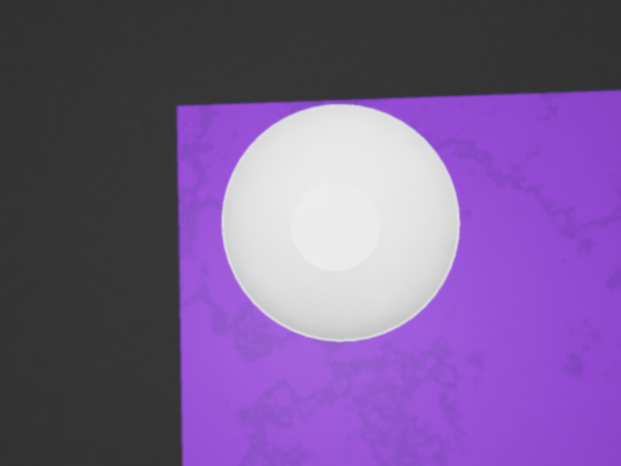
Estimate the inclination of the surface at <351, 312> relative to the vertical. 41 deg
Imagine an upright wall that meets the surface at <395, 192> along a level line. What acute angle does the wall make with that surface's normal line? 43 deg
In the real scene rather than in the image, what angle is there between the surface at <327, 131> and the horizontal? 52 deg
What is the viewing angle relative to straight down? 3 deg
